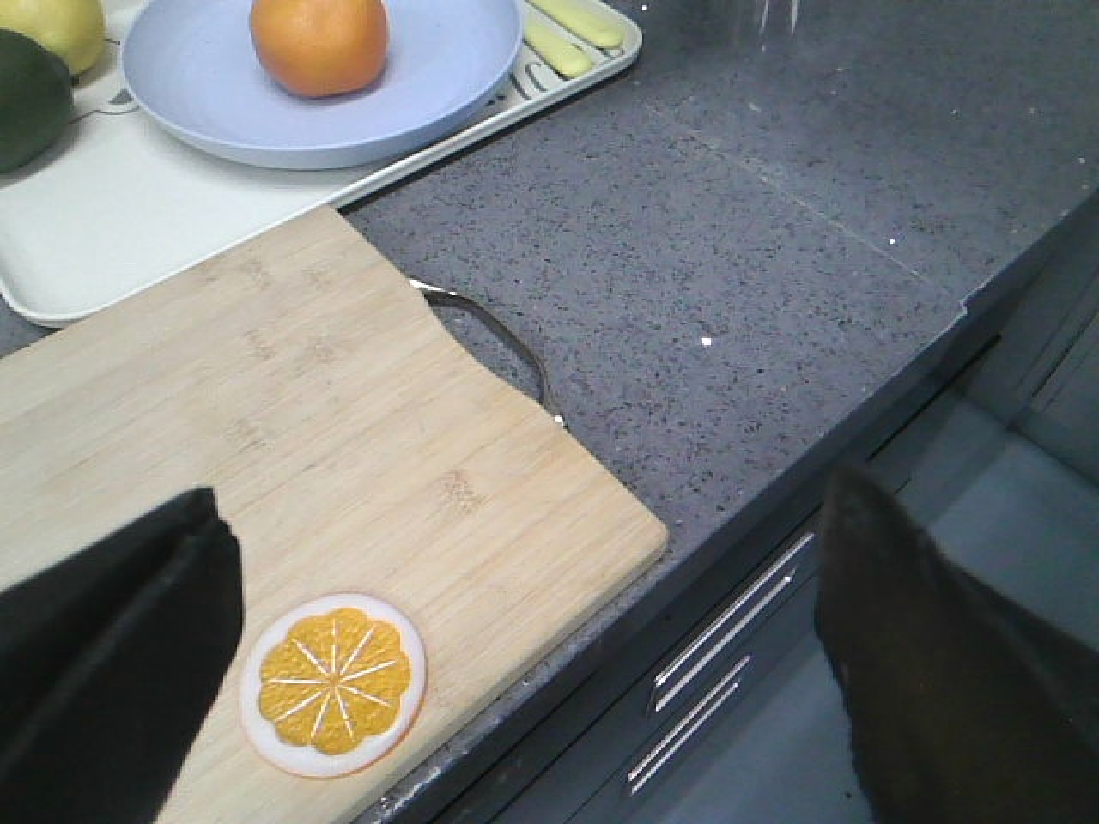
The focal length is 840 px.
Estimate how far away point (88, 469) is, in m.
0.321
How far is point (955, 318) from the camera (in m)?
0.386
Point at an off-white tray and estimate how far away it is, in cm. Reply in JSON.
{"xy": [121, 206], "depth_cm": 43.5}
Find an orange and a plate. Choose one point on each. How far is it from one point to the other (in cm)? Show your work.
Orange: at (321, 47), depth ~ 44.5 cm
Plate: at (193, 69), depth ~ 51.4 cm
Gap across the image ~ 9.7 cm
Depth gap = 51.4 - 44.5 = 6.9 cm
Total distance = sqrt(gap across the image**2 + depth gap**2) = sqrt(9.7**2 + 6.9**2) = 11.9 cm
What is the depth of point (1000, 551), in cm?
124.9
